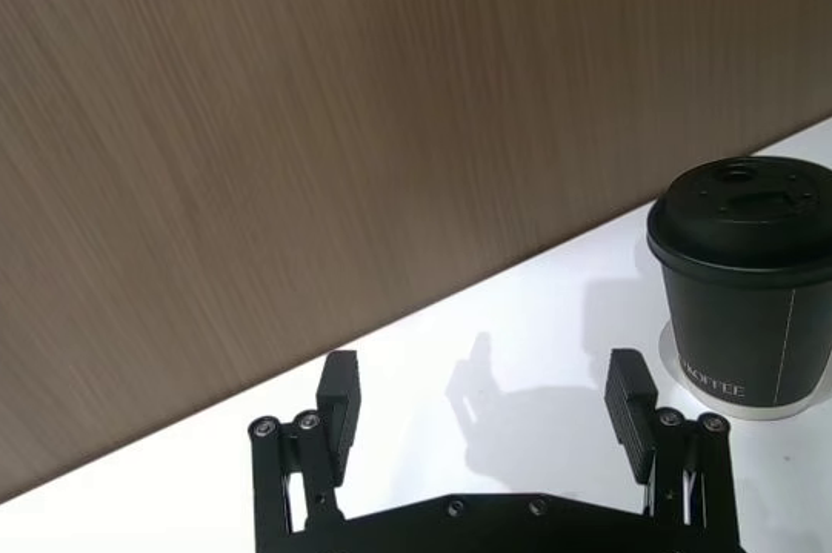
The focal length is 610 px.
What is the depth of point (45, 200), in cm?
29.7
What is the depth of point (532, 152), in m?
0.419
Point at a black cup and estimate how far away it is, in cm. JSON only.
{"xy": [758, 238], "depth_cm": 22.6}
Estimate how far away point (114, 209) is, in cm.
31.3
